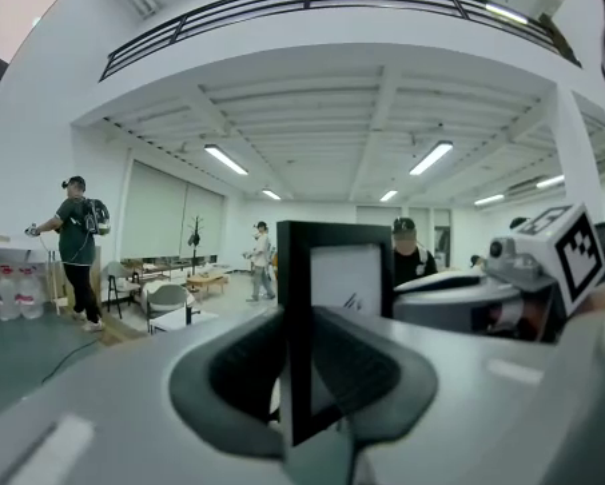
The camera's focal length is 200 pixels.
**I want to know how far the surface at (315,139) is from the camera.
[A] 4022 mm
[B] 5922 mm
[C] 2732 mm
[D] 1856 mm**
[C] 2732 mm

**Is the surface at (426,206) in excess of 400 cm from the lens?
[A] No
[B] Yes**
[B] Yes

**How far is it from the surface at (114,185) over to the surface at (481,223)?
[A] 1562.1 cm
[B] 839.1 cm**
[B] 839.1 cm

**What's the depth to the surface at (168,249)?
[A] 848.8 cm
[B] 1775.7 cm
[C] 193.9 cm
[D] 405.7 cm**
[D] 405.7 cm

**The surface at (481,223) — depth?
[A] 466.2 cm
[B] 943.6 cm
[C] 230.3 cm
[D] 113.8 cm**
[A] 466.2 cm

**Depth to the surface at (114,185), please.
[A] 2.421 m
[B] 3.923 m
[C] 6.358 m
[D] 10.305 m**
[A] 2.421 m

